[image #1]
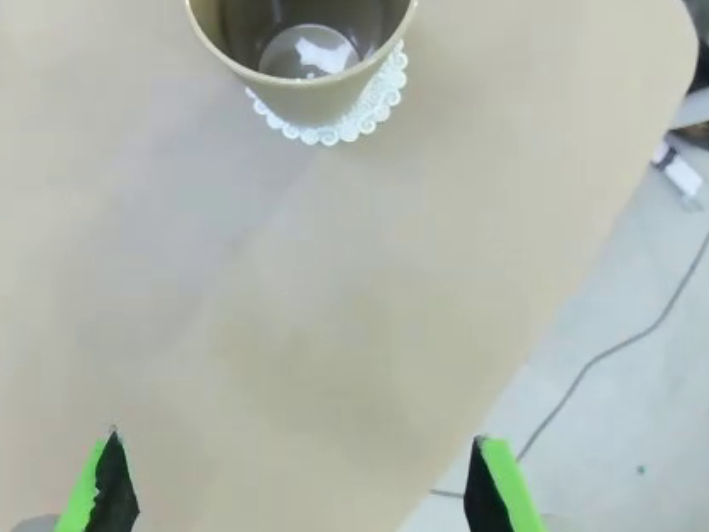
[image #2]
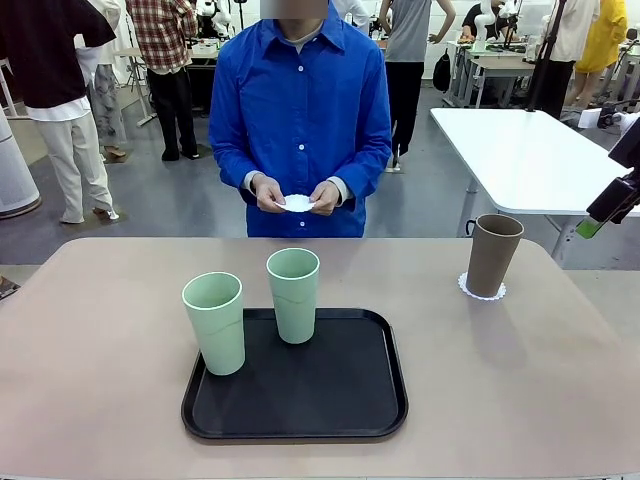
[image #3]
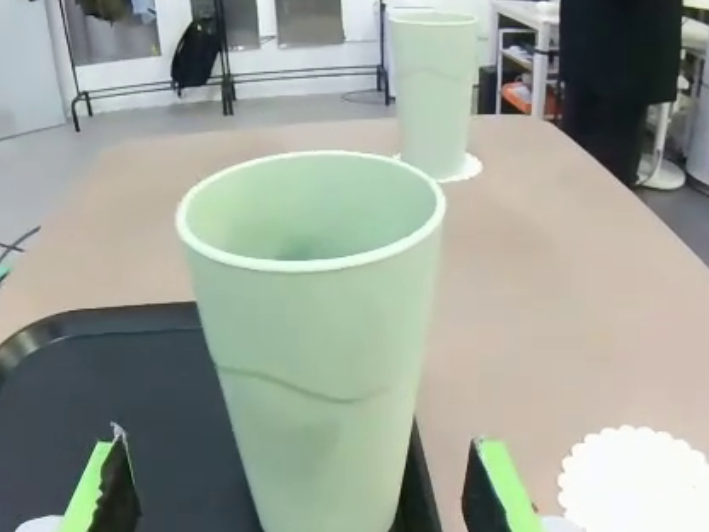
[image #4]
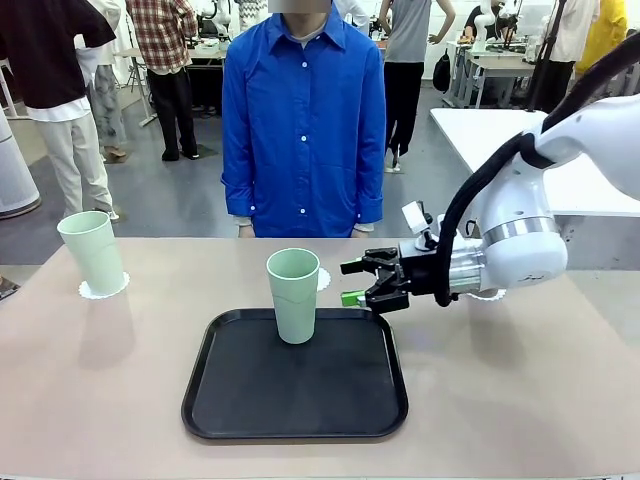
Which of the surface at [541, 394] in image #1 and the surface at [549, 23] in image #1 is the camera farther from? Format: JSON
{"value": "surface at [541, 394] in image #1"}
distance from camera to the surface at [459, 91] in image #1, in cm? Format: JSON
{"value_cm": 36.3}
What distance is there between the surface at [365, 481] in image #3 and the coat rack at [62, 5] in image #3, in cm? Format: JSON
{"value_cm": 404.4}
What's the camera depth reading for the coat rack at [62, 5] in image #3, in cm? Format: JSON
{"value_cm": 338.3}
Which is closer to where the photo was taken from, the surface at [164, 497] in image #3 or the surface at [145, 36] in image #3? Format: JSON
{"value": "surface at [164, 497] in image #3"}
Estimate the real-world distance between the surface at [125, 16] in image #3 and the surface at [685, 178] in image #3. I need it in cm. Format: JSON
{"value_cm": 330.0}
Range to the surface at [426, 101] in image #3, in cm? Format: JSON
{"value_cm": 57.5}
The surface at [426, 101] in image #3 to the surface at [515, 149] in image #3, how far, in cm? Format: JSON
{"value_cm": 17.0}
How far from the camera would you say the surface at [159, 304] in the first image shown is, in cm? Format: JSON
{"value_cm": 36.7}
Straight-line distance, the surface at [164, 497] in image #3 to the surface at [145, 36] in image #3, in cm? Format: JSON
{"value_cm": 389.6}
